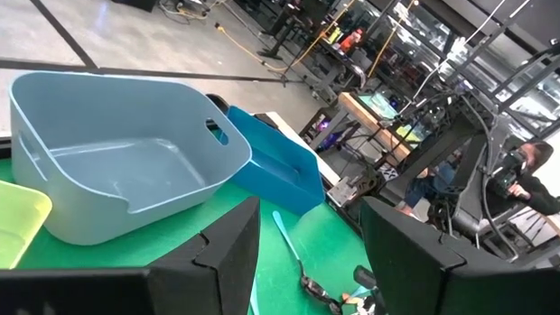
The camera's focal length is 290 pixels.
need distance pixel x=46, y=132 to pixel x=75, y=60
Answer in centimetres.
Roughly 186.6 centimetres
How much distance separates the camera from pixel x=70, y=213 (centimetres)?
Roughly 28.2 centimetres
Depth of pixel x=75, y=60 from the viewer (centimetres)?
Roughly 184.0 centimetres
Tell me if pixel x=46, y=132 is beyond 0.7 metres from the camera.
No
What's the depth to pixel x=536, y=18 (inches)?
Roughly 139.7 inches
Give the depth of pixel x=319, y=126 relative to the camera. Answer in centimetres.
Roughly 271.0 centimetres
